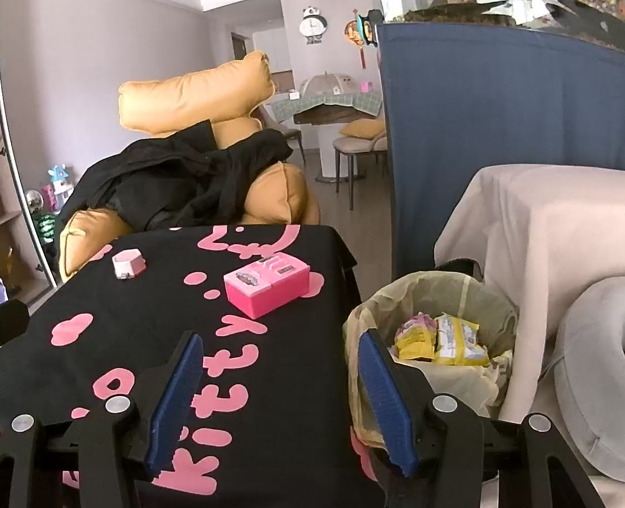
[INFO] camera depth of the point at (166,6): 3031 millimetres
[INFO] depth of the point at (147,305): 509 millimetres
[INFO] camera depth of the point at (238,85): 1182 millimetres
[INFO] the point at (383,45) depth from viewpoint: 513 millimetres
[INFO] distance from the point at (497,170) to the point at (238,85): 1029 millimetres
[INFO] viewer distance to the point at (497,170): 508 millimetres
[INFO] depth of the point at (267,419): 317 millimetres
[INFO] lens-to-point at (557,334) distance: 337 millimetres
